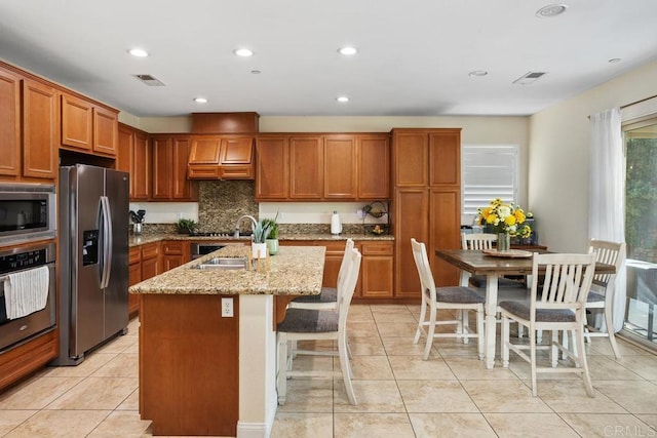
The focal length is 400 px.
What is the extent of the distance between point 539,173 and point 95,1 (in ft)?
17.6

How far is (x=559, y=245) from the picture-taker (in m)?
5.02

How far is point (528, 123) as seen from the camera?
5.77 m

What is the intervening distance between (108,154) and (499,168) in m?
5.04

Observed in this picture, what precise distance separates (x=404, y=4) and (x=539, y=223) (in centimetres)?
408

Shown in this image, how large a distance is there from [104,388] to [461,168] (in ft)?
15.6

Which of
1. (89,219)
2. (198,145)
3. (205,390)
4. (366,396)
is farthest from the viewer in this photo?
(198,145)

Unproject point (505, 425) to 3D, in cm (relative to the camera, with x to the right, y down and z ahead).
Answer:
(106, 124, 239)

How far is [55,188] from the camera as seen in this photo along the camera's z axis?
3.21 metres

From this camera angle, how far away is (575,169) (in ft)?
15.5

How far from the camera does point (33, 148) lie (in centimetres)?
300

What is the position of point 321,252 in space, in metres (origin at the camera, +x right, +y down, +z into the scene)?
(-0.06, 0.31, 3.67)

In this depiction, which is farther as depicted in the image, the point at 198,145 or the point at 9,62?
the point at 198,145

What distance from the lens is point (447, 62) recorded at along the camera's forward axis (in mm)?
3609

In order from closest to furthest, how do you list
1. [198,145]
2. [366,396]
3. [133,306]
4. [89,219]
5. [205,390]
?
[205,390]
[366,396]
[89,219]
[133,306]
[198,145]

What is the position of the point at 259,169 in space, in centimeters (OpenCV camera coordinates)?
(-97, -69, 557)

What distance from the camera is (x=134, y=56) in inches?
137

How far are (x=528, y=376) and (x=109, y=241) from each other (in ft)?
12.1

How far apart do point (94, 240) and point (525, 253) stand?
12.7 feet

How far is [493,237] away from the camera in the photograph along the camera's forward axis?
4.44m

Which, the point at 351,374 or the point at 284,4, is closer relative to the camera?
the point at 284,4

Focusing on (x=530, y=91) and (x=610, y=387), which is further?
(x=530, y=91)

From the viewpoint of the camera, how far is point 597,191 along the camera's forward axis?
4.13 metres
